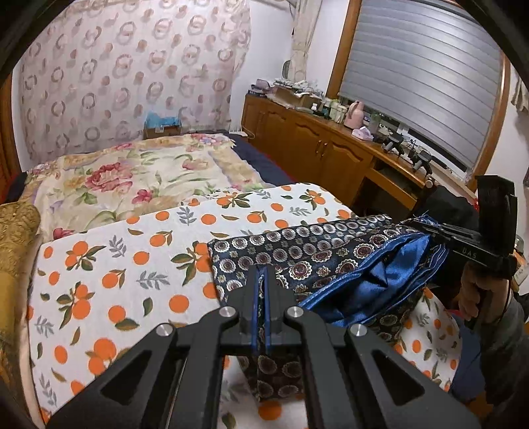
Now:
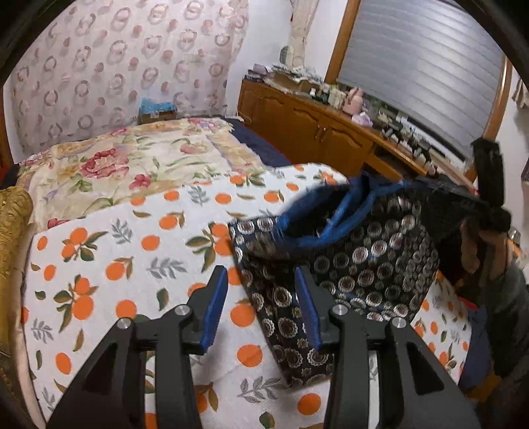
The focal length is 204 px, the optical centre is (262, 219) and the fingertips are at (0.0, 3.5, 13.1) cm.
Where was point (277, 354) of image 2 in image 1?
[241, 362]
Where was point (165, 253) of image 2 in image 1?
[153, 268]
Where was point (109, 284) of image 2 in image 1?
[104, 291]
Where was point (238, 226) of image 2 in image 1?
[215, 246]
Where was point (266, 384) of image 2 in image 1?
[230, 388]
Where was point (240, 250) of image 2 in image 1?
[215, 268]
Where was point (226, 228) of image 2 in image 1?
[206, 247]
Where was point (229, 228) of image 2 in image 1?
[208, 248]
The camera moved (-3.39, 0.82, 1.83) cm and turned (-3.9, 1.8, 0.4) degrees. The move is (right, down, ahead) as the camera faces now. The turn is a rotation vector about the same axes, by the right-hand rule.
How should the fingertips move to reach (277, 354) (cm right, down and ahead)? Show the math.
Same point in image 1: (241, 362)
Lens distortion: too large to triangulate
Estimated depth: about 13.4 cm
Right of the camera: about 1.2 cm
Down from the camera: about 10.7 cm
From the fingertips = (right, down, depth) - fingertips = (1.2, 10.7, 13.4) - (0.0, 3.5, 13.1) = (1.2, 7.2, 0.3) cm
Between the fingers? no
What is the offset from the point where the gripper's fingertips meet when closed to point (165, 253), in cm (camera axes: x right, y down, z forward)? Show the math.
Same point in image 1: (153, 268)
Lens distortion: too large to triangulate
Estimated depth: about 18.2 cm
Right of the camera: about -9.5 cm
Down from the camera: about 3.4 cm
From the fingertips = (right, down, depth) - fingertips = (-9.5, 3.4, 18.2) - (0.0, 3.5, 13.1) = (-9.5, -0.1, 5.1) cm
Between the fingers? no
